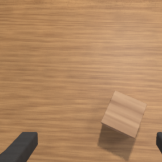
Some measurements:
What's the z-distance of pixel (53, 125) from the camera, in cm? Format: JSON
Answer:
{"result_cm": 17.2}
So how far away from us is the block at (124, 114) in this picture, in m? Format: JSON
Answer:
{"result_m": 0.132}
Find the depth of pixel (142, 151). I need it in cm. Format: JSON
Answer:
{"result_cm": 14.7}
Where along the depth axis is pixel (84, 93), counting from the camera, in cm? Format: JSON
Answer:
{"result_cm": 17.7}
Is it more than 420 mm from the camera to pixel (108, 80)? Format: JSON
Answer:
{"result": false}
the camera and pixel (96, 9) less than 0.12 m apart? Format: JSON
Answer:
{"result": false}
